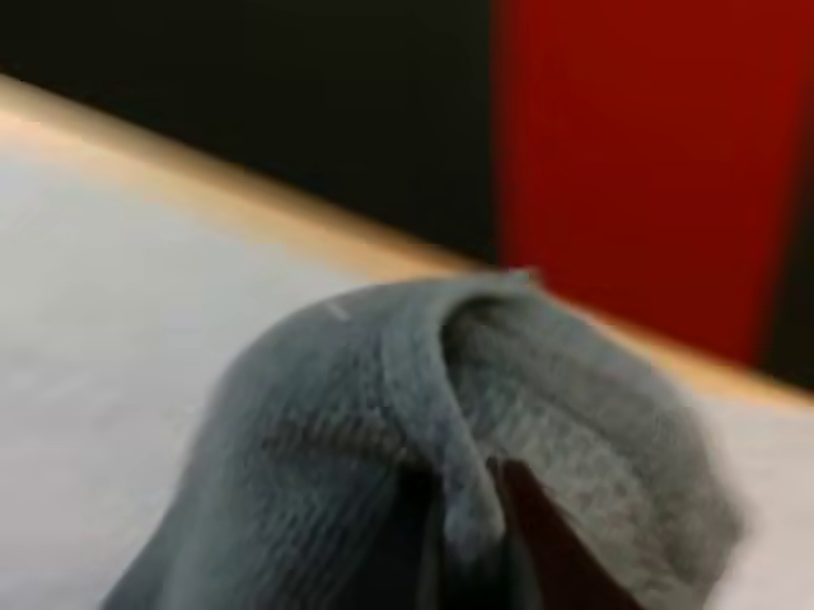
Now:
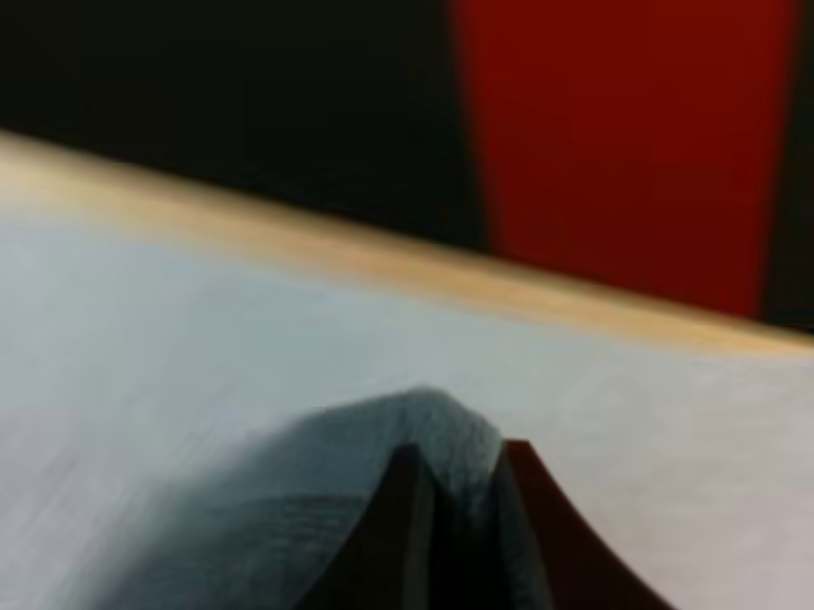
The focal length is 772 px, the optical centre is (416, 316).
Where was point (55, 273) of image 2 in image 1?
[121, 214]
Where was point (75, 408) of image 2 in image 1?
[130, 336]
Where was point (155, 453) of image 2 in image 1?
[203, 386]
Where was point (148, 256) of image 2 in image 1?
[209, 212]
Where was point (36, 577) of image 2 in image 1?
[79, 482]
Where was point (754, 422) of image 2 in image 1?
[759, 438]
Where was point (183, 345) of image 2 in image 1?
[236, 294]
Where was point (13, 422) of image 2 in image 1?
[70, 340]
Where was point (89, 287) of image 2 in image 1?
[152, 231]
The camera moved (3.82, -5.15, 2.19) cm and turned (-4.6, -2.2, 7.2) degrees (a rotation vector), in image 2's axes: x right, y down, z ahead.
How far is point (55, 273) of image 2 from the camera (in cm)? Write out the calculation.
Match in image 1: (121, 214)
Lens distortion: small
With the camera's turn undone = (121, 214) rotated by (4.6, 2.2, -7.2) degrees = (137, 188)
Shift in y = 188 - 273 = -85 px
Pixels from centre = 188 - 316 = -128 px
Depth = (focal length × move down - pixels from centre × move ahead) / shift = (772 × (-5.15) - (-128) × 2.19) / (-85) = (-3975.8 - (-280.32)) / (-85) = -3695.48 / (-85) = 43.5 cm
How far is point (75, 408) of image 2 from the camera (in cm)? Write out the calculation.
Match in image 1: (130, 336)
Lens distortion: small
With the camera's turn undone = (130, 336) rotated by (4.6, 2.2, -7.2) degrees = (164, 308)
Shift in y = 308 - 408 = -100 px
Pixels from centre = 308 - 316 = -8 px
Depth = (focal length × move down - pixels from centre × move ahead) / shift = (772 × (-5.15) - (-8) × 2.19) / (-100) = (-3975.8 - (-17.52)) / (-100) = -3958.28 / (-100) = 39.6 cm
